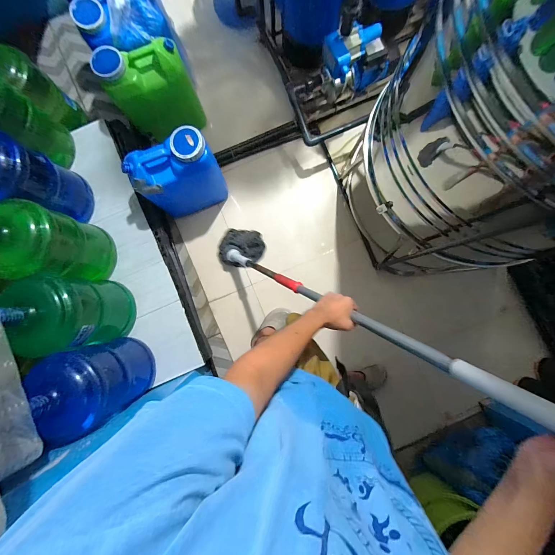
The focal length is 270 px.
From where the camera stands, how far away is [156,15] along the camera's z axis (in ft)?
3.33

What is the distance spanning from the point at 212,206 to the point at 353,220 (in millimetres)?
707

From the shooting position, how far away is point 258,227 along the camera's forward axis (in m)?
1.33

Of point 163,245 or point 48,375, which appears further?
point 163,245

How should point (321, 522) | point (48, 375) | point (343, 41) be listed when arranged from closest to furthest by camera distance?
point (321, 522) → point (48, 375) → point (343, 41)

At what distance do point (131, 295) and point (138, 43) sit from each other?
990 millimetres

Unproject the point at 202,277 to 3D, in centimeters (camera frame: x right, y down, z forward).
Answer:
(-37.3, -0.1, 133.8)

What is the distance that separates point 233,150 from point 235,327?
881 mm

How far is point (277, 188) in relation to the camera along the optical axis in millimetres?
1371

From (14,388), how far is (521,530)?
97.1 centimetres

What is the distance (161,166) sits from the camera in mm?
985

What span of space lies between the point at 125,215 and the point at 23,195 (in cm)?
33.6

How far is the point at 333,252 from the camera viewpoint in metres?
1.39

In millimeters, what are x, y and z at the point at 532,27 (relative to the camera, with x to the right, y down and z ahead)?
(411, -404, 431)

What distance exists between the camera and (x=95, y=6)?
982mm

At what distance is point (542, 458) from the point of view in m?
0.29

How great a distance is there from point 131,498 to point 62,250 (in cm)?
100.1

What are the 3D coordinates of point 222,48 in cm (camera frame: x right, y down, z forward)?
(-29.6, -123.9, 144.5)

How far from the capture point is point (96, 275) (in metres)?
1.05

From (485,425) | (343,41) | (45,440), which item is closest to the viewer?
(45,440)

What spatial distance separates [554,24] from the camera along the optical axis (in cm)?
41.5

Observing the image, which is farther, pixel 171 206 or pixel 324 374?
pixel 171 206
